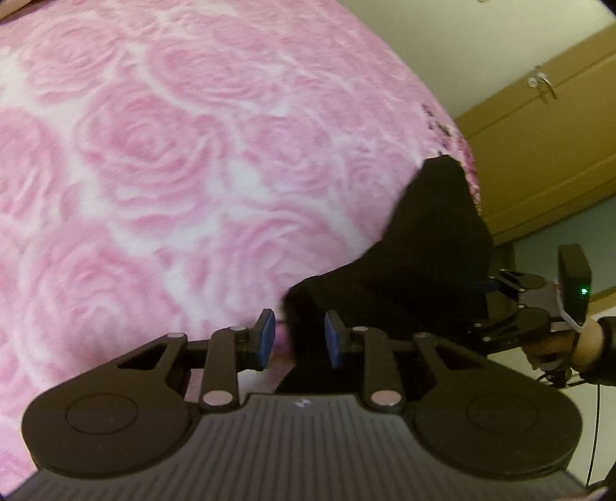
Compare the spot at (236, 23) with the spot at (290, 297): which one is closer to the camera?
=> the spot at (290, 297)
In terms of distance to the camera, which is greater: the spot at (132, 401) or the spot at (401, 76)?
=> the spot at (401, 76)
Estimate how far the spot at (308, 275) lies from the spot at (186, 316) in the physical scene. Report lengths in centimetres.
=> 10.6 cm
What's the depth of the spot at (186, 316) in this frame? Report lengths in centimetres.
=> 17.1 cm
